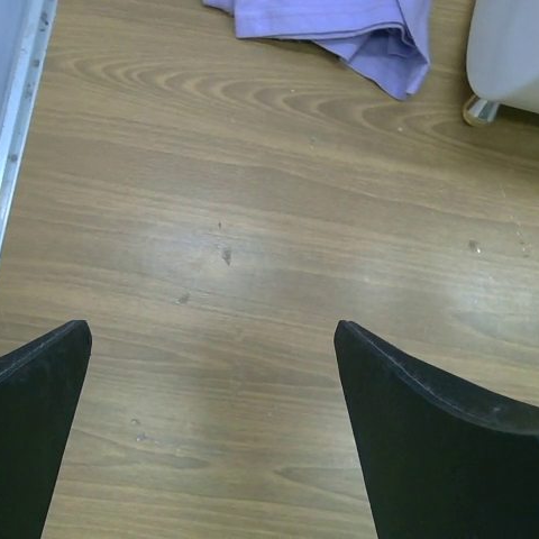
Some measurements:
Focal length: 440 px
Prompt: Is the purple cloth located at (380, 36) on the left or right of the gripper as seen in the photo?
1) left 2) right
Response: 2

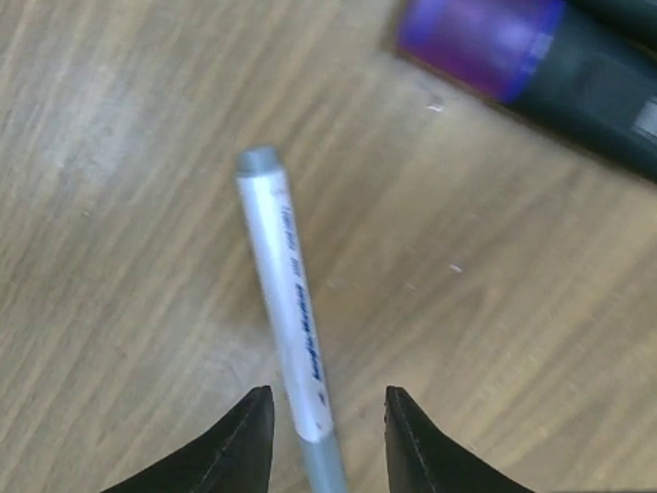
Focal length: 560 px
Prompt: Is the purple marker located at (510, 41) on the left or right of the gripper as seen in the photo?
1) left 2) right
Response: 2

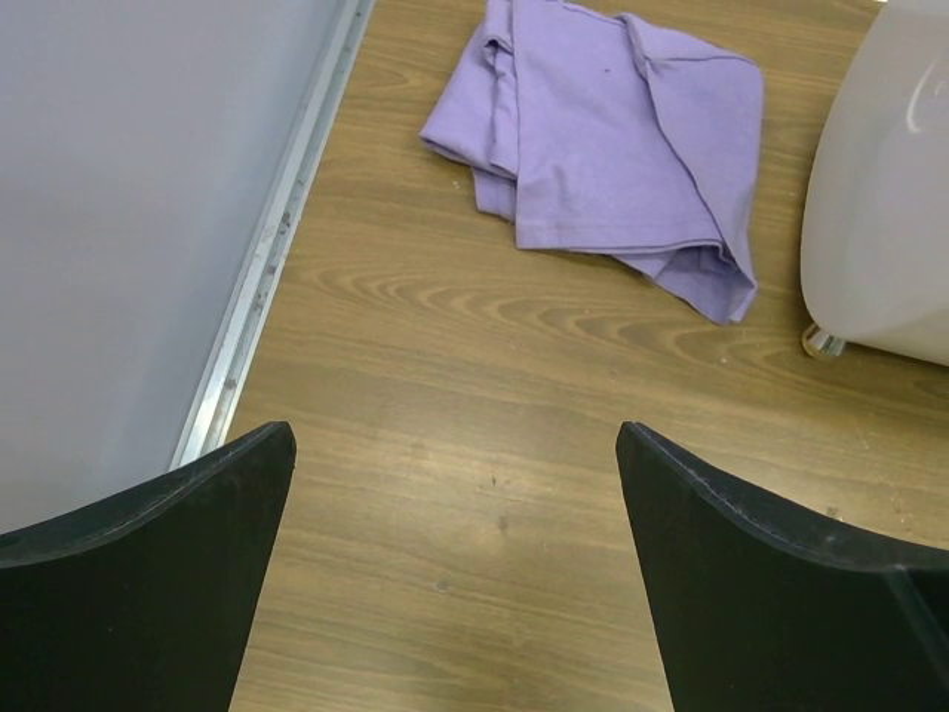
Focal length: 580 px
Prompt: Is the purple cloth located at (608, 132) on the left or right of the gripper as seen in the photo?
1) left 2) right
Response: 2

